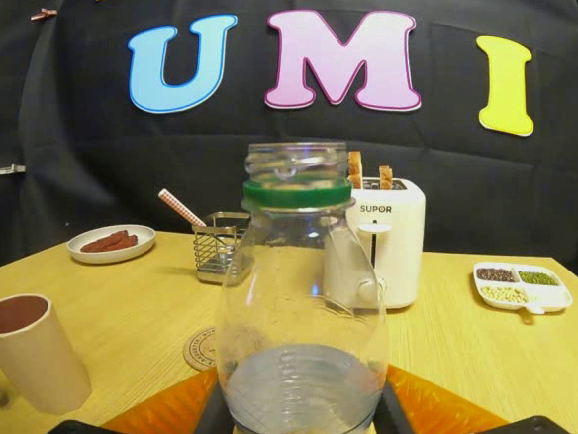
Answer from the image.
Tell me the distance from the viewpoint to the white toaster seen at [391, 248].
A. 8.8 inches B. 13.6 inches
B.
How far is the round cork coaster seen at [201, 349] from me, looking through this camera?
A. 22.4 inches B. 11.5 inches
B.
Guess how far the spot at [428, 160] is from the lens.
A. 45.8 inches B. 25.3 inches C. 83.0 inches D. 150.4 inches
B.
